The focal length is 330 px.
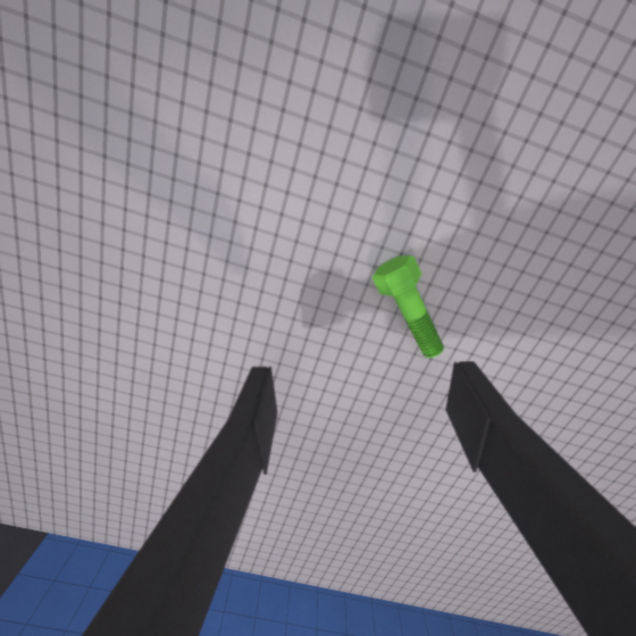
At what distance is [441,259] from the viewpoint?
16.2 cm

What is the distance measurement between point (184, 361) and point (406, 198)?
148 mm

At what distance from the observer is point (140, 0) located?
0.122 m

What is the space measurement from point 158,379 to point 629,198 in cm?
25.7

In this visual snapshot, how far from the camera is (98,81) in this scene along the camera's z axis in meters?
0.133

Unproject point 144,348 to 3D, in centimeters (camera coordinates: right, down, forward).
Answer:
(-9.9, 1.7, 18.8)

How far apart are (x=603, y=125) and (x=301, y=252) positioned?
137mm

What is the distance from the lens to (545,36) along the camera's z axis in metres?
0.124

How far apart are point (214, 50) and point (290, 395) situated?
16.9 centimetres

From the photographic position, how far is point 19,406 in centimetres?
20.8

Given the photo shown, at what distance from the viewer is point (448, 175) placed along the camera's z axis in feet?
0.478

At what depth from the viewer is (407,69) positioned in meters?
0.130

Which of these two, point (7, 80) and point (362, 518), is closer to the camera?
point (7, 80)

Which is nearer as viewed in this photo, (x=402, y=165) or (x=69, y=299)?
(x=402, y=165)

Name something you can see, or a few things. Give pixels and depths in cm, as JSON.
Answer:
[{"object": "bolt", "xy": [409, 301], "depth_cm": 15.6}]

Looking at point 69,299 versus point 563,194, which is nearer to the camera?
point 563,194

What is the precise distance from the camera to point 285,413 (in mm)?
207

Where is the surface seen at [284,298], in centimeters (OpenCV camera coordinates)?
(-1.8, -1.0, 17.3)
